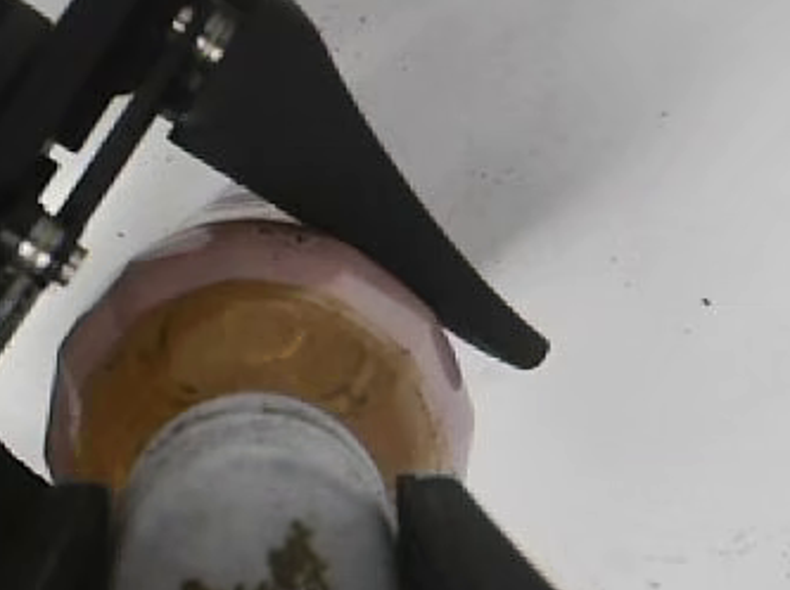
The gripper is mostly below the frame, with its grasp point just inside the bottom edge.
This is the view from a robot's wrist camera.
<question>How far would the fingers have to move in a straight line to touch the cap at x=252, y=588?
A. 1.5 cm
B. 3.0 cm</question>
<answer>A.</answer>
